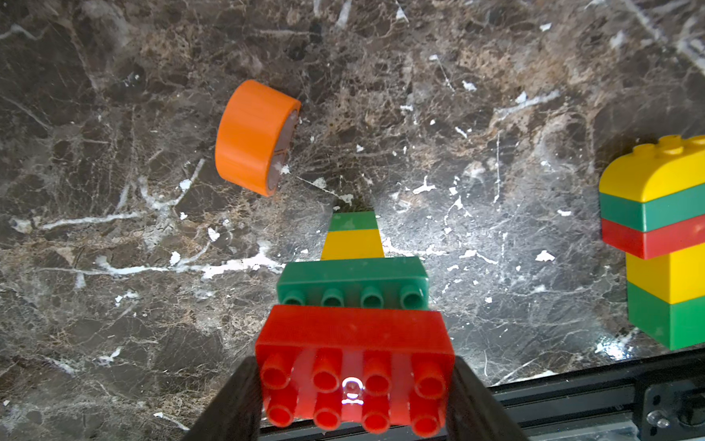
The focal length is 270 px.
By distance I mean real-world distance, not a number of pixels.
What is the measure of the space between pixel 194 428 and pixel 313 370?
32 mm

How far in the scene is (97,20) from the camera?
0.17 meters

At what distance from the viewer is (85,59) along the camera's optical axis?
0.569 ft

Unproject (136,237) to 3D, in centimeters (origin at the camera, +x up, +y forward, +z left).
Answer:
(-1.2, 20.8, 16.9)

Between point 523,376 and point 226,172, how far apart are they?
0.29m

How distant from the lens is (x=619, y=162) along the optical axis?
0.600 feet

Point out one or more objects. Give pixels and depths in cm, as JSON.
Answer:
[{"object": "marble table", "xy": [94, 271], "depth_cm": 21.7}, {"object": "red brick", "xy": [354, 337], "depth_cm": 8.7}]

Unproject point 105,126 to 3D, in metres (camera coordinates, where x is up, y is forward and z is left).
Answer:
(0.061, 0.185, 0.172)

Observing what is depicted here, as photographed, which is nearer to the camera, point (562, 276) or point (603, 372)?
point (562, 276)

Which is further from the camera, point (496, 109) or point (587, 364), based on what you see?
point (587, 364)

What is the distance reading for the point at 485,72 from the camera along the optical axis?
0.568ft

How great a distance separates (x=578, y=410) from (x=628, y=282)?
0.415 ft

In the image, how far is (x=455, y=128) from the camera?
0.600 ft

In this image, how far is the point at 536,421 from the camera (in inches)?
10.04

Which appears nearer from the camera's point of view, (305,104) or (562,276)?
(305,104)

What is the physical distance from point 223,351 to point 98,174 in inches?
6.44

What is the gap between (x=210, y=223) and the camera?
204 millimetres

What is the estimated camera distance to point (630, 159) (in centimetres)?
17.8
